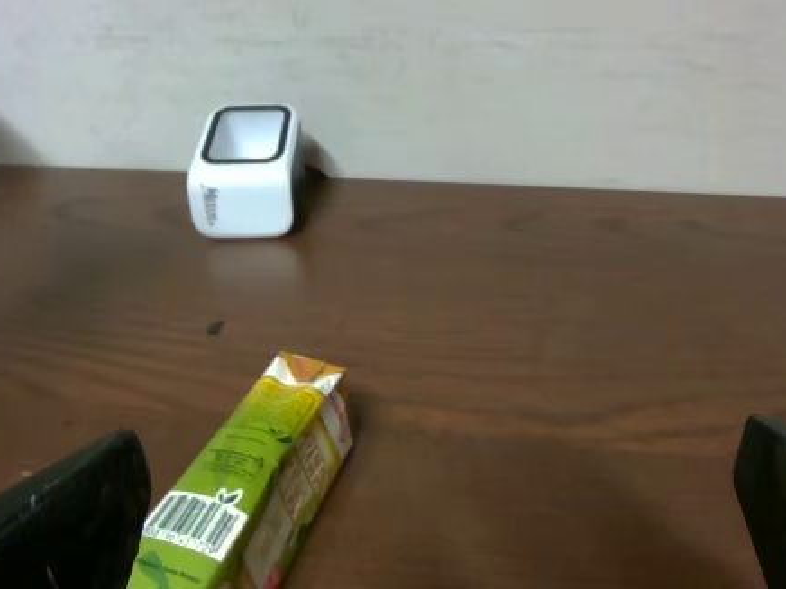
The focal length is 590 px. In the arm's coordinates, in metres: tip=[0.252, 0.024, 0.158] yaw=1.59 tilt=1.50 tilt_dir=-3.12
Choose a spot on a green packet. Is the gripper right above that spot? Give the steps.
Green packet: pixel (229, 519)
Where the gripper would land: below the image
Gap right in the image ≈ -0.076 m
Gap up in the image ≈ 0.072 m
Image right, in the arm's axes = (cos(yaw), sin(yaw)) = (cos(1.59), sin(1.59)) = (-0.019, 1.000)
Image up, in the arm's axes = (-sin(yaw), cos(yaw)) = (-1.000, -0.019)
Move = gap right × image right + gap up × image up = -0.076 × (-0.019, 1.000) + 0.072 × (-1.000, -0.019) = (-0.071, -0.077) m
Target = tip + move = (0.252, 0.024) + (-0.071, -0.077) = (0.181, -0.053) m
Length of the move = √((-0.071)² + (-0.077)²) = 0.105 m
Lined up (within 0.02 m)? 0.105 ≥ 0.02, so no
